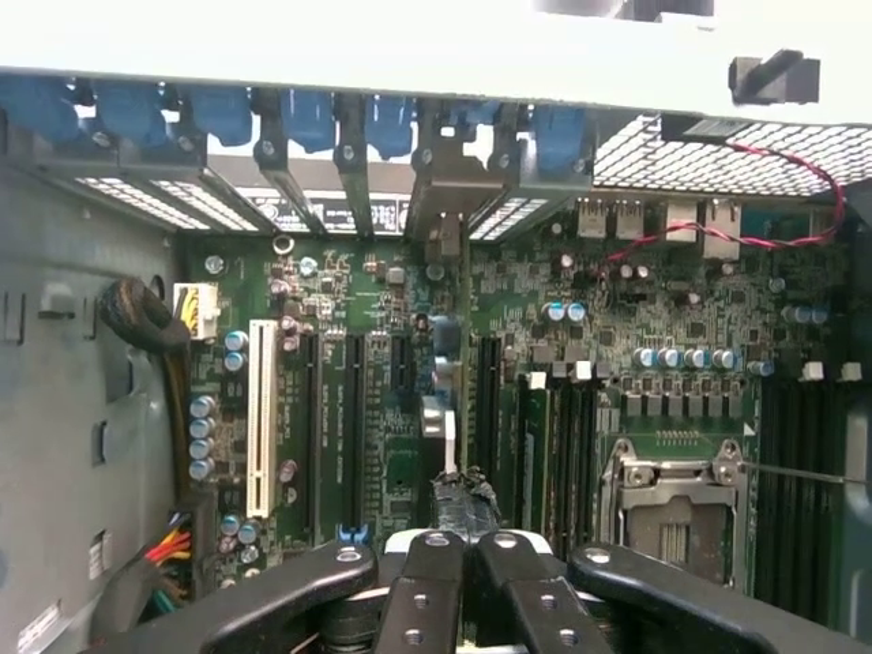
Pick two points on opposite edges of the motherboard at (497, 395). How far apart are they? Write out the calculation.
Actual span ≈ 27.3 cm
Edges: (191, 392), (759, 398)
Span in the image = sqrt((759 - 191)^2 + (398 - 392)^2) = 568 px
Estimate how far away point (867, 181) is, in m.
0.201
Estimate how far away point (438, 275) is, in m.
0.249
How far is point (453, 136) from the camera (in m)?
0.141
